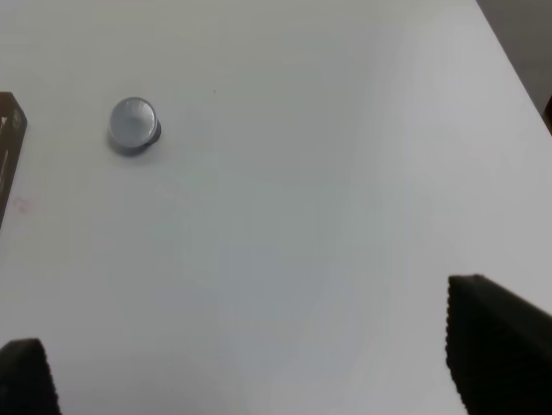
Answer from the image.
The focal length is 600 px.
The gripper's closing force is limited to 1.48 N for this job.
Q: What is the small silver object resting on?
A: It is resting on a smooth, pale surface.
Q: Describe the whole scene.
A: A small, round silver object sits on a smooth, pale surface that is mostly empty. Part of a dark brown object shows at the left edge, and two black gripper fingers reach in from the lower corners. A darker area is visible past the edge of the surface at the upper right.
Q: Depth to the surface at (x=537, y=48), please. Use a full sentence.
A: In camera coordinates, the surface at (x=537, y=48) has a depth of 37.7 inches.
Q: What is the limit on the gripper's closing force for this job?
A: The closing force is limited to 1.48 N.
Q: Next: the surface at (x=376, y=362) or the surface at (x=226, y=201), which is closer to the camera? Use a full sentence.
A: Comparing the surface at (x=376, y=362) and the surface at (x=226, y=201), the smaller distance from the camera belongs to the surface at (x=376, y=362).
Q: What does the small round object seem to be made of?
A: It seems to be made of shiny metal, or something with a metallic finish.
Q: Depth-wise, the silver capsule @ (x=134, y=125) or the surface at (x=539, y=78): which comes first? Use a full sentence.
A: Depth-wise, of the silver capsule @ (x=134, y=125) and the surface at (x=539, y=78), the nearer is the silver capsule @ (x=134, y=125).
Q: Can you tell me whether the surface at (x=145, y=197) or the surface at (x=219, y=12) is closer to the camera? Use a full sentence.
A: Weighing the surface at (x=145, y=197) against the surface at (x=219, y=12) for camera distance, the nearer is the surface at (x=145, y=197).
